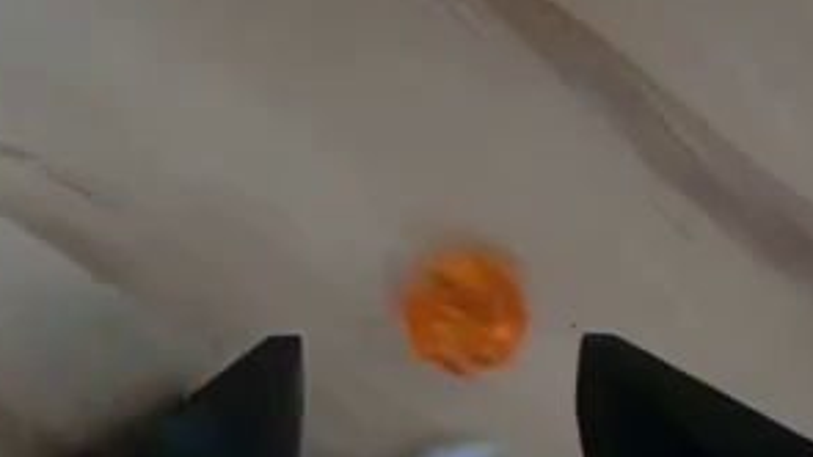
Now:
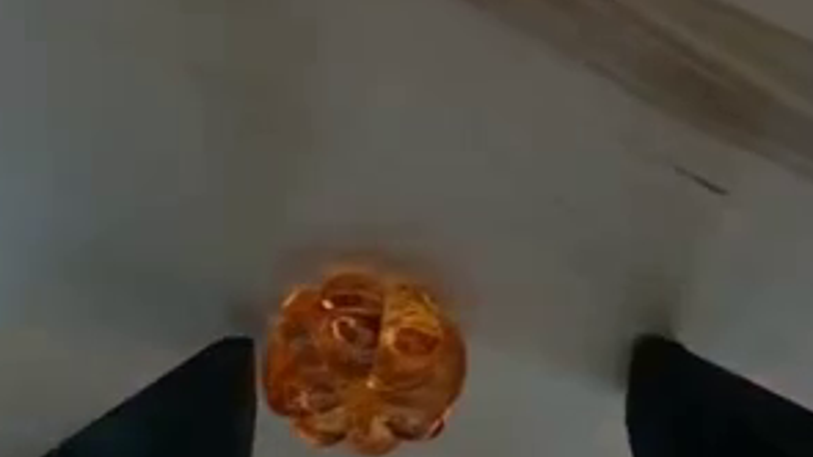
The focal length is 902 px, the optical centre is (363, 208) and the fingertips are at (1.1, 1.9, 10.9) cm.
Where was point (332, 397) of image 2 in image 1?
[443, 329]
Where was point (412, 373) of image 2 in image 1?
[489, 319]
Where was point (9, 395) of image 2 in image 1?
[188, 309]
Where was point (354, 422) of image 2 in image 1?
[453, 348]
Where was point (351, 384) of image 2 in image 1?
[449, 322]
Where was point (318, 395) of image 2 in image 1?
[425, 327]
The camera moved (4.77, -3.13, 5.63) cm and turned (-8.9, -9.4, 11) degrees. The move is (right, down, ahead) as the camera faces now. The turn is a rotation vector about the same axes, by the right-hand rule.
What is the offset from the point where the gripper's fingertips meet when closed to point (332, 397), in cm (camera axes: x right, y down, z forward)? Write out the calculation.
Same point in image 1: (443, 329)
Lens distortion: small
With the camera's turn undone = (443, 329) rotated by (8.9, 9.4, -11) degrees = (603, 158)
Shift in x = 603 - 332 = 271 px
Pixels from centre = 603 - 363 = 240 px
Depth = (focal length * move right - pixels from centre * move ahead) / shift = (902 * 4.77 - 240 * 5.63) / 271 = (4302.54 - 1351.2) / 271 = 2951.34 / 271 = 10.9 cm
Right of the camera = (x - centre x) * depth / focal length = (332 - 363) * 10.9 / 902 = -0.4 cm
Down from the camera = (y - centre y) * depth / focal length = (397 - 208) * 10.9 / 902 = 2.3 cm
Offset = (right, down, depth) - fingertips = (-0.4, 2.3, 10.9) - (1.1, 1.9, 10.9) = (-1.5, 0.4, 0.0) cm
Between the fingers? yes
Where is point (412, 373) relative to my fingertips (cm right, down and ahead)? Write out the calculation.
Same point in image 1: (489, 319)
Lens distortion: small
With the camera's turn undone = (489, 319) rotated by (8.9, 9.4, -11) degrees = (649, 139)
Shift in x = 649 - 412 = 237 px
Pixels from centre = 649 - 363 = 286 px
Depth = (focal length * move right - pixels from centre * move ahead) / shift = (902 * 4.77 - 286 * 5.63) / 237 = (4302.54 - 1610.18) / 237 = 2692.36 / 237 = 11.4 cm
Right of the camera = (x - centre x) * depth / focal length = (412 - 363) * 11.4 / 902 = 0.6 cm
Down from the camera = (y - centre y) * depth / focal length = (373 - 208) * 11.4 / 902 = 2.1 cm
Offset = (right, down, depth) - fingertips = (0.6, 2.1, 11.4) - (1.1, 1.9, 10.9) = (-0.5, 0.2, 0.5) cm
Between the fingers? yes
